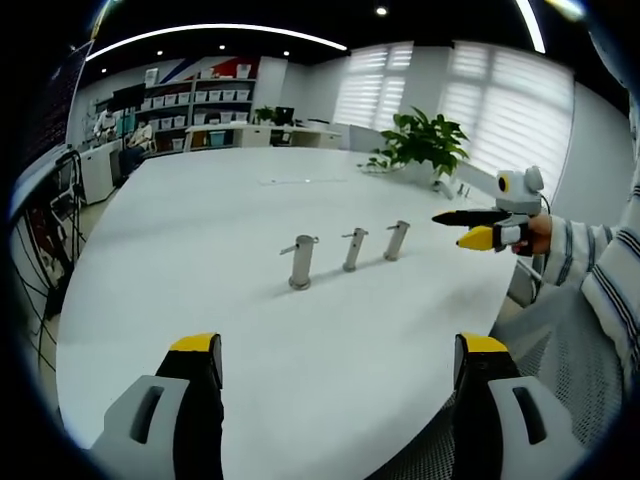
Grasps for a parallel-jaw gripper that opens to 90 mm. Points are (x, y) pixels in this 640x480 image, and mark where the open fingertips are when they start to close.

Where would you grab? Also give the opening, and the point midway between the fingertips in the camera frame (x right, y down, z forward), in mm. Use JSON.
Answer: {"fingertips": [[274, 255], [330, 265]], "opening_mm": 66, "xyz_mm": [-37, 19, 241]}

